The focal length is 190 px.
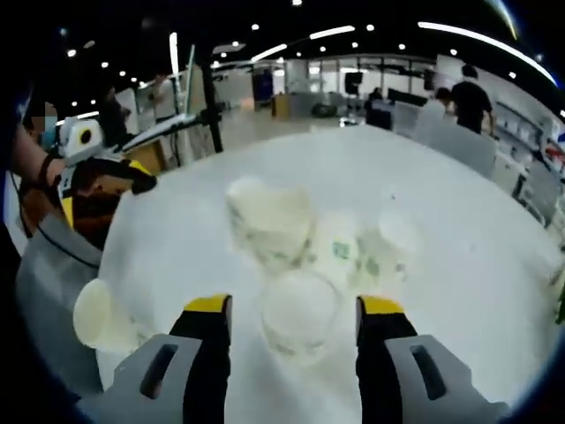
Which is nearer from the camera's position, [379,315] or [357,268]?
[379,315]

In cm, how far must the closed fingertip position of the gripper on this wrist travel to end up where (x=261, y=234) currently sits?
7.1

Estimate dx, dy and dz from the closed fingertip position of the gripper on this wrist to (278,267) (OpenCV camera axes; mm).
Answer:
(-27, 3, 78)

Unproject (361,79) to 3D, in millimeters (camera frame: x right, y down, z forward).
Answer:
(1610, -3178, 3277)

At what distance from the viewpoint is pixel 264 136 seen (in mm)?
3421

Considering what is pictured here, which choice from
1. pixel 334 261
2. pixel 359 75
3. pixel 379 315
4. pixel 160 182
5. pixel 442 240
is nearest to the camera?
pixel 379 315

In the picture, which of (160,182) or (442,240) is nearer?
(442,240)

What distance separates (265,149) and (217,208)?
0.328m

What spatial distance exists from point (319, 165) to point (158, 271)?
16.62 inches

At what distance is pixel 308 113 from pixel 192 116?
15.380 ft

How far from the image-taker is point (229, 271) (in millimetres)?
224

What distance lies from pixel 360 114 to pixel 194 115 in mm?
4777

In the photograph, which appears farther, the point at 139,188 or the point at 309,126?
the point at 309,126

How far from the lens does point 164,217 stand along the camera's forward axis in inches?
12.55

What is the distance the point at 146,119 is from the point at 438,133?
19.055 ft

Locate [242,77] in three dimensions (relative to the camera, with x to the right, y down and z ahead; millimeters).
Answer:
(-1440, -3991, 4171)

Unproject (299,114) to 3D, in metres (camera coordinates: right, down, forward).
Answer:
(0.196, -2.672, 4.425)

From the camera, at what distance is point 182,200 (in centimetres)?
36.8

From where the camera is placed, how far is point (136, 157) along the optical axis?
49.03 inches

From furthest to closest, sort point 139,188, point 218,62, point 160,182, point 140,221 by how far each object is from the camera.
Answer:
point 218,62, point 160,182, point 139,188, point 140,221

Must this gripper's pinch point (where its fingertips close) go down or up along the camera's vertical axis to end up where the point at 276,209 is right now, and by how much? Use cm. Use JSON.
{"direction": "up", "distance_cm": 6.1}

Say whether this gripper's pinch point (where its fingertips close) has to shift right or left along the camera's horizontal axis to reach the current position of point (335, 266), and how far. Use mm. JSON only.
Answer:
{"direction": "right", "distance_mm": 29}

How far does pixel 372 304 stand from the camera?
0.298 ft

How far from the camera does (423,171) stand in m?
0.453

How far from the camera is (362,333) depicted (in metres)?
0.074

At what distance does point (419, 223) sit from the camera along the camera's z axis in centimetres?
27.9

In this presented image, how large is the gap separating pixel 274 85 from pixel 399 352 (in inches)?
228.07
